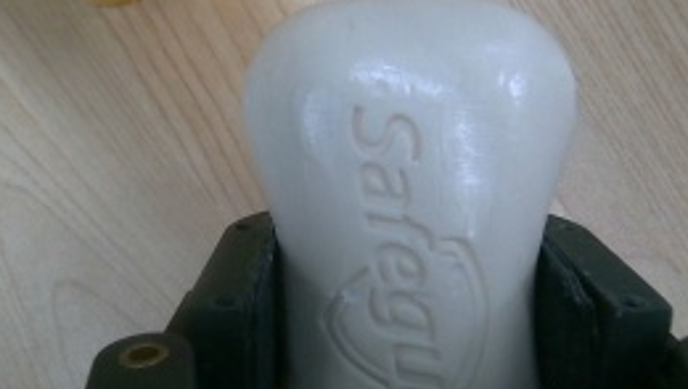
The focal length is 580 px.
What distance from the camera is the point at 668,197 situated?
0.457 ft

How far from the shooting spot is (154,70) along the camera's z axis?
0.147 metres

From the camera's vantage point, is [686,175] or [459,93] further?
[686,175]

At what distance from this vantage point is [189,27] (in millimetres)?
147

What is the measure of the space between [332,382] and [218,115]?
0.297ft

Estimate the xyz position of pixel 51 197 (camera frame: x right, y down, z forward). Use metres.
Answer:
(-0.074, 0.001, 0.147)

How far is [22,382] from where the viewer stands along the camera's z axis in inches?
5.71

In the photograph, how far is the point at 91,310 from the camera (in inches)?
5.70

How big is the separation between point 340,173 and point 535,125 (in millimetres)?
25

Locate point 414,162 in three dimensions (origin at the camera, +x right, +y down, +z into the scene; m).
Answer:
(0.008, -0.004, 0.067)

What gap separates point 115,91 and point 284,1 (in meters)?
0.048

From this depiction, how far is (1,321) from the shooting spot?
146 millimetres

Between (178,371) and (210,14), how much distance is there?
106 millimetres

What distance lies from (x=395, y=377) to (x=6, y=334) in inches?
4.75

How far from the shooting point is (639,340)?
2.64 inches

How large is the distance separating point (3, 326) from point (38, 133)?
0.050 metres

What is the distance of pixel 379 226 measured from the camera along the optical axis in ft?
0.225

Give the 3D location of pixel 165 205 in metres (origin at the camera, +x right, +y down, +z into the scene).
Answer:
(-0.045, 0.003, 0.145)

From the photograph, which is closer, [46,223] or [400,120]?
[400,120]

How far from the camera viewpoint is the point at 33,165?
0.147 m
